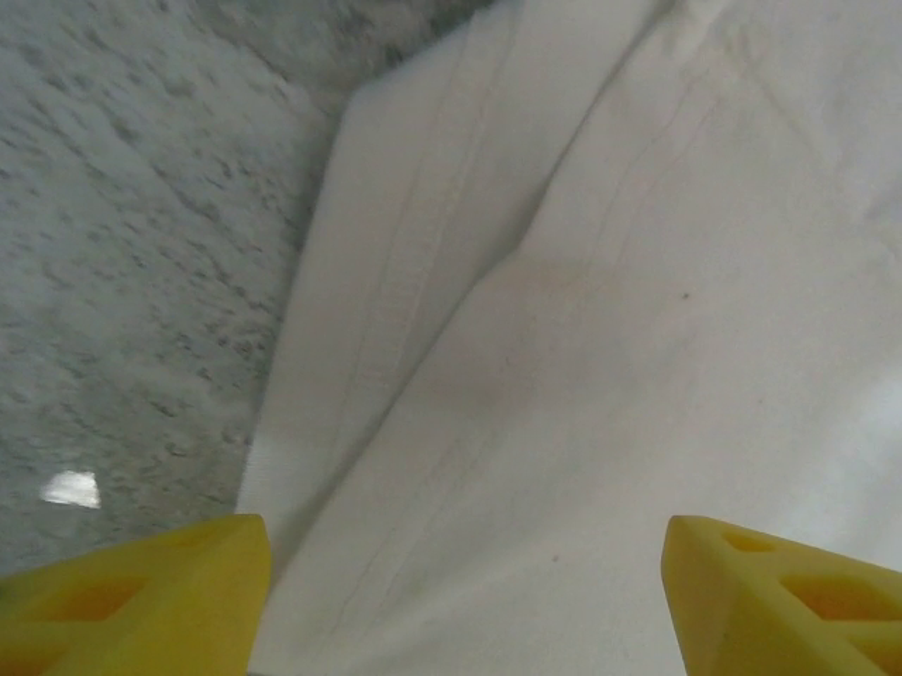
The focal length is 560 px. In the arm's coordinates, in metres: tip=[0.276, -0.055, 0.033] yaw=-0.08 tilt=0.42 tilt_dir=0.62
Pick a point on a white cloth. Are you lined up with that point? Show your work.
White cloth: pixel (681, 348)
Where the gripper would land: (432, 493)
Error right in the picture ≈ 0.058 m
Error up in the picture ≈ 0.027 m
Picture right, in the arm's axes = (cos(yaw), sin(yaw)) = (cos(-0.08), sin(-0.08)) = (0.997, -0.080)
Picture up, in the arm's axes = (-sin(yaw), cos(yaw)) = (0.080, 0.997)
Move = error right · picture right + error up · picture up = 0.058 · (0.997, -0.080) + 0.027 · (0.080, 0.997) = (0.060, 0.022) m
New position = tip + move = (0.276, -0.055) + (0.060, 0.022) = (0.336, -0.033) m
Distance to move = √(0.060² + 0.022²) = 0.064 m
Lined up (within 0.02 m)? 0.064 ≥ 0.02, so no
